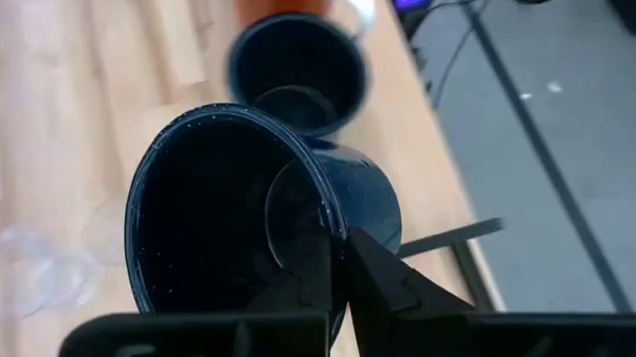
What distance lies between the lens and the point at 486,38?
1648mm

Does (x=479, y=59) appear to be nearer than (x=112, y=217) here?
No

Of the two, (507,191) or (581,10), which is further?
(581,10)

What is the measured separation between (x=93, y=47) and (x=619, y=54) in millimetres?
2269

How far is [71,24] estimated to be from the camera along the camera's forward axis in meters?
0.481

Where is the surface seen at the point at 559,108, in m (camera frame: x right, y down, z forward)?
(1.109, -0.324, 1.591)

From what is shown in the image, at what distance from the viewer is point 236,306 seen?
14.7cm

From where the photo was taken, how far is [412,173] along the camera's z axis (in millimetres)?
338

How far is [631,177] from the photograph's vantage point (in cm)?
153.6

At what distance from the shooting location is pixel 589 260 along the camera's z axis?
1.385m

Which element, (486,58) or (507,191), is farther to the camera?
(486,58)

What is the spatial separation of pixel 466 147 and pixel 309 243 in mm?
1517

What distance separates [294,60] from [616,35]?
2238 mm

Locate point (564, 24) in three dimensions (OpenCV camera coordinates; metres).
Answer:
(1.240, -0.774, 1.743)

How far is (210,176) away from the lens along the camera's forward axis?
0.149m

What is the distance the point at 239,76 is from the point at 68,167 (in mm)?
313

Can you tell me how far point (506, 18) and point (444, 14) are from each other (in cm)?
32.3

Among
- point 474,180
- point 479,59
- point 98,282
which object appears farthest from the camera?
point 479,59

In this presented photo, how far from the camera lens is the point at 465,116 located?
4.939 ft

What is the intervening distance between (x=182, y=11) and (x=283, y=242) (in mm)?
485

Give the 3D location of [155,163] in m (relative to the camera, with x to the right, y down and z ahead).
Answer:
(-0.061, -0.006, 0.127)

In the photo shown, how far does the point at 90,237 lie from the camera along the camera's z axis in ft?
1.326

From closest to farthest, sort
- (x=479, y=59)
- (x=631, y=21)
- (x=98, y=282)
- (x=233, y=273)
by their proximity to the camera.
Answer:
1. (x=233, y=273)
2. (x=98, y=282)
3. (x=479, y=59)
4. (x=631, y=21)
